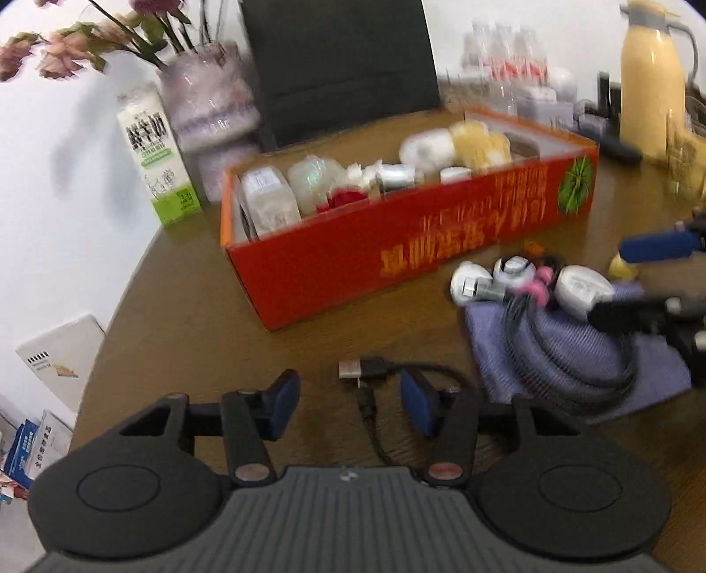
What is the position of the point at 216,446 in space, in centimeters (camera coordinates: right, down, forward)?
(-7.4, 8.4, 15.7)

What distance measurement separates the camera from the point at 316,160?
311mm

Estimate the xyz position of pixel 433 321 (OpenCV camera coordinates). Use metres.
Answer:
(0.051, 0.017, 0.198)

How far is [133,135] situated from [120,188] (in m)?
0.17

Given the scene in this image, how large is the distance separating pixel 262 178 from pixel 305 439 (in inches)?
8.93

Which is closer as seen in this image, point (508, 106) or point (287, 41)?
point (287, 41)

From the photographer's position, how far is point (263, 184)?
0.27 meters

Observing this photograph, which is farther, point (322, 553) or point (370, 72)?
point (370, 72)

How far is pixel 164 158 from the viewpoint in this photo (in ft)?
1.34

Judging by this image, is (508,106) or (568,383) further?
(508,106)

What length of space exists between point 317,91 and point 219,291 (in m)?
0.31

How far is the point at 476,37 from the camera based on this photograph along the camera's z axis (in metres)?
0.43

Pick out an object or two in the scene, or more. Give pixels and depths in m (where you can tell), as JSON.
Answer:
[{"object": "short black USB cable", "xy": [370, 374]}, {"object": "wooden table", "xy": [185, 317], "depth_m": 0.256}]

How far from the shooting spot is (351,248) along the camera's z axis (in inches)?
7.74

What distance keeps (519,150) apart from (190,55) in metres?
0.43

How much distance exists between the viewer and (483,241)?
231 millimetres

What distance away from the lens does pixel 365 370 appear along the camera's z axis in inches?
6.86

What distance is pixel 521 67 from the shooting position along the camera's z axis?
1.495 feet
